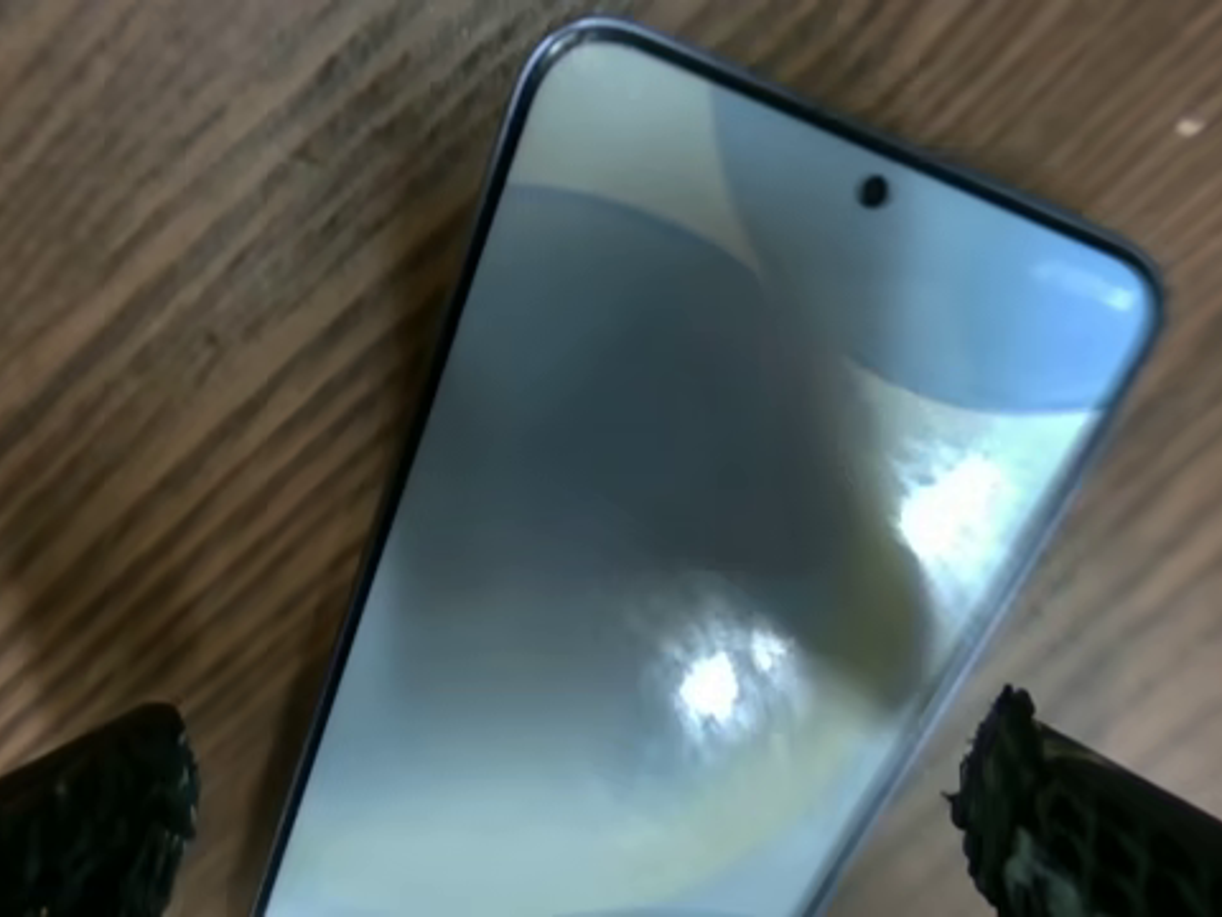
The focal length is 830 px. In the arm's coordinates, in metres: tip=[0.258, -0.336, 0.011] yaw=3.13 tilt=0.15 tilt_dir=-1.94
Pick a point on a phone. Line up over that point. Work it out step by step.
Phone: pixel (793, 345)
Where the gripper would land: (582, 683)
Offset right in the picture ≈ 0.023 m
Offset up in the picture ≈ 0.044 m
Picture right, in the arm's axes = (cos(yaw), sin(yaw)) = (cos(3.13), sin(3.13)) = (-1.000, 0.012)
Picture up, in the arm's axes = (-sin(yaw), cos(yaw)) = (-0.012, -1.000)
Move = offset right × picture right + offset up × picture up = 0.023 × (-1.000, 0.012) + 0.044 × (-0.012, -1.000) = (-0.024, -0.044) m
Target = tip + move = (0.258, -0.336) + (-0.024, -0.044) = (0.234, -0.380) m
Distance to move = √((-0.024)² + (-0.044)²) = 0.050 m
Lined up before the move (within 0.02 m)? 0.050 ≥ 0.02, so no
